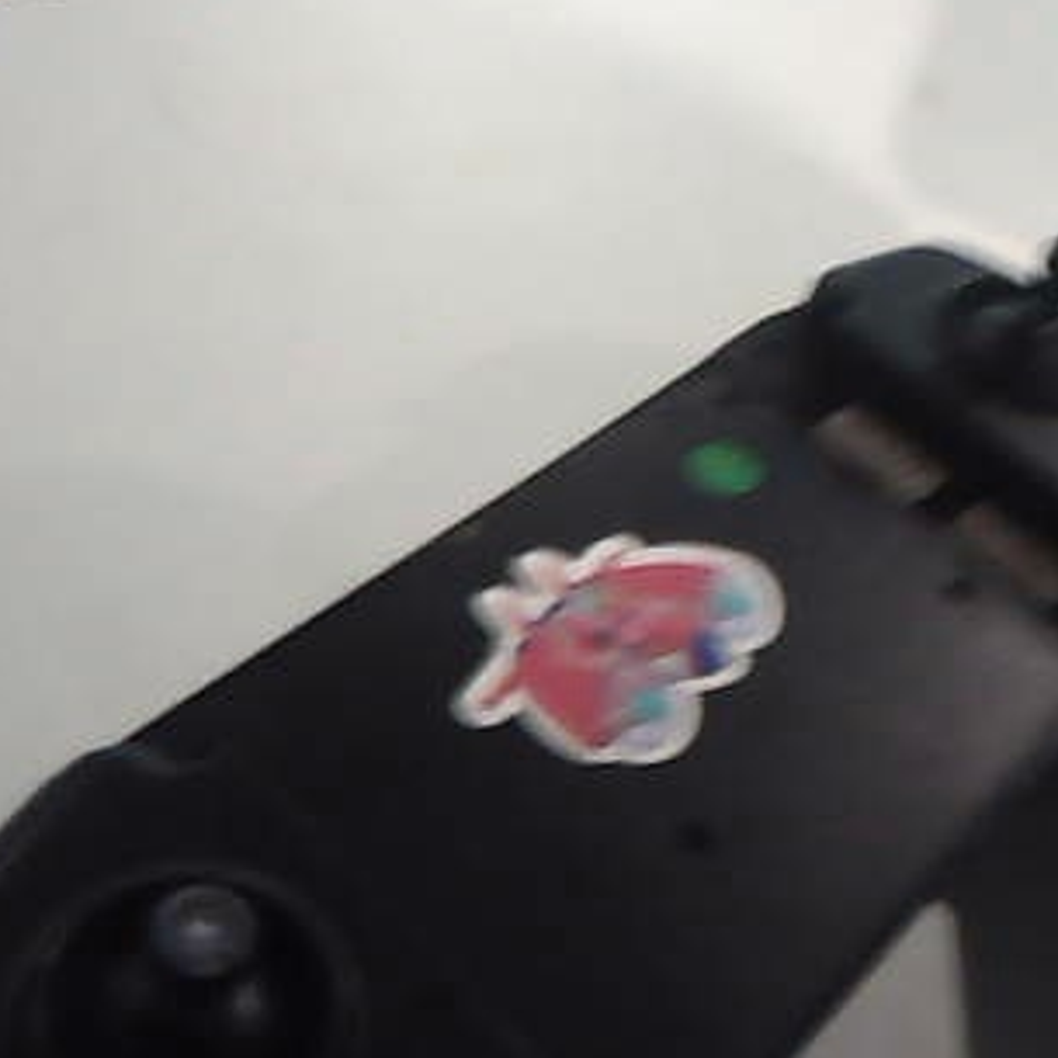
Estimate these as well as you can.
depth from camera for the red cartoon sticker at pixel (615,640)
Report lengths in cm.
21.7
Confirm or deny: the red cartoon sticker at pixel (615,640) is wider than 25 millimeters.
Yes.
